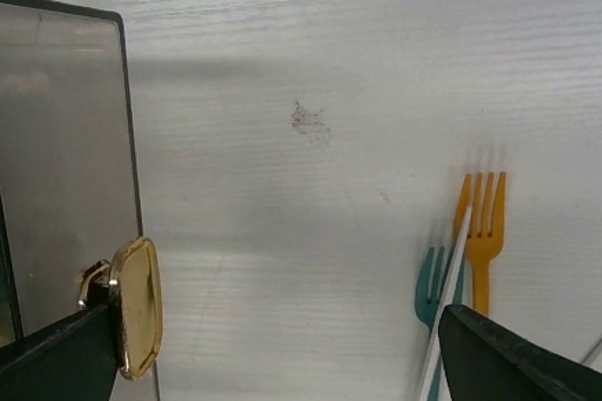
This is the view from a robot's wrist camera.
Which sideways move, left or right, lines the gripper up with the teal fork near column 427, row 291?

right

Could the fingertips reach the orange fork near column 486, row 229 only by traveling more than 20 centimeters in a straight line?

no

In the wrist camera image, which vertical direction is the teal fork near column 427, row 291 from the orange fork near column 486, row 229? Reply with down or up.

down

